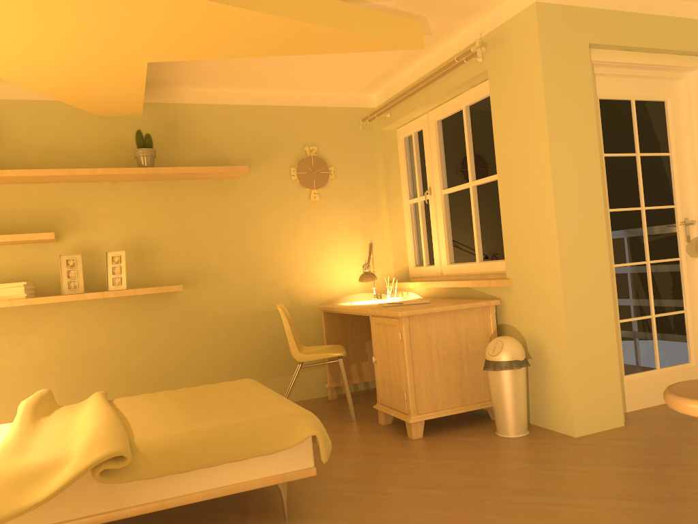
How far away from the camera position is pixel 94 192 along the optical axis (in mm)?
4181

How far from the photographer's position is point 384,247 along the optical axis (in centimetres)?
501

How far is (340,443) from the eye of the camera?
135 inches

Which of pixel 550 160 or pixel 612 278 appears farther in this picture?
pixel 612 278

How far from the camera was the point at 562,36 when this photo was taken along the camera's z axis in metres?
3.25

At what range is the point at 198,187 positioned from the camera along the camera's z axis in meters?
4.45

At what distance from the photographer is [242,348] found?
4.53m

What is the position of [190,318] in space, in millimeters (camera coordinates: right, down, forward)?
(-1151, 414, 4392)

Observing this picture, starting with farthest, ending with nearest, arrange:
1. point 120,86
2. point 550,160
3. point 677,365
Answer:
point 677,365 > point 120,86 > point 550,160

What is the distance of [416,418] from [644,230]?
1.81 meters

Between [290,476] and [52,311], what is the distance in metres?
2.48

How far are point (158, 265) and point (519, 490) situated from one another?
9.50 feet

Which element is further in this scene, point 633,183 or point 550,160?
point 633,183

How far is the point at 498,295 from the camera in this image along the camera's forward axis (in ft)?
12.1

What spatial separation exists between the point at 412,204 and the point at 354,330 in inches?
44.3

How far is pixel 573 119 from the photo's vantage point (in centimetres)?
325

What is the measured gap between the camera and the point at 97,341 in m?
4.15

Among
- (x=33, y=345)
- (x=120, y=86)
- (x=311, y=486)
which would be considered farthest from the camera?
(x=33, y=345)

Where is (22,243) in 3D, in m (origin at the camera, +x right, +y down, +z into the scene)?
(-2.15, -0.12, 3.98)

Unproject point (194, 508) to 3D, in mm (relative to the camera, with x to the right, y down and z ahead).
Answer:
(-674, 1076, 2640)

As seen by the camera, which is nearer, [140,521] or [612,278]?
[140,521]

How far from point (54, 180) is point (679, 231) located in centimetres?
403

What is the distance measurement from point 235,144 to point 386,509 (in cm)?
302
